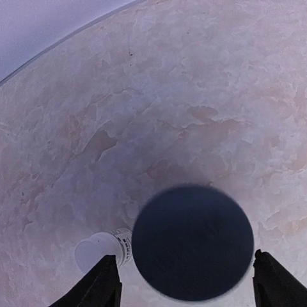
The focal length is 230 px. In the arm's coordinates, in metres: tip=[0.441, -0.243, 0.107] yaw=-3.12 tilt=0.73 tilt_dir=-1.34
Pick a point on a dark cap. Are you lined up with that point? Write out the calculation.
Dark cap: pixel (192, 242)
Where the gripper would land if it went straight down: (189, 262)
Gap right in the image ≈ 0.002 m
Gap up in the image ≈ 0.010 m
Image right, in the arm's axes = (cos(yaw), sin(yaw)) = (cos(-3.12), sin(-3.12)) = (-1.000, -0.022)
Image up, in the arm's axes = (-sin(yaw), cos(yaw)) = (0.022, -1.000)
Move = gap right * image right + gap up * image up = 0.002 * (-1.000, -0.022) + 0.010 * (0.022, -1.000) = (-0.002, -0.010) m
Goal = tip + move = (0.441, -0.243) + (-0.002, -0.010) = (0.439, -0.253) m
Length of the move = sqrt((-0.002)^2 + (-0.010)^2) = 0.010 m
Lined up (within 0.02 m)? 0.010 < 0.02, so yes
